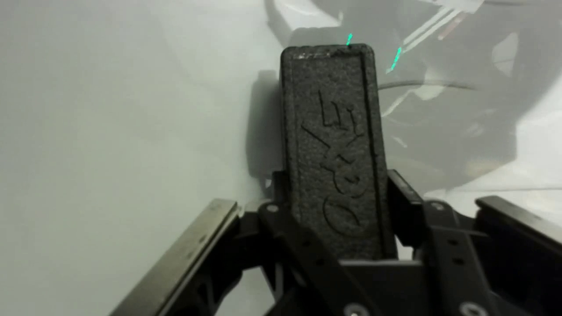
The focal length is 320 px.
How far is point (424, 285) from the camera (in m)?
0.089
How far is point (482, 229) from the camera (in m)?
0.118
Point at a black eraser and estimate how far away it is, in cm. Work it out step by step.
Position in the image: (331, 110)
Endpoints: (284, 159), (383, 148)
Span in the image = sqrt((383 - 284)^2 + (159 - 148)^2) = 100 px
Physical span: about 4.9 cm
Depth = focal length * physical span / span in the image = 320 * 4.9 / 100 = 15.7 cm
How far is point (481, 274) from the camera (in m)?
0.084
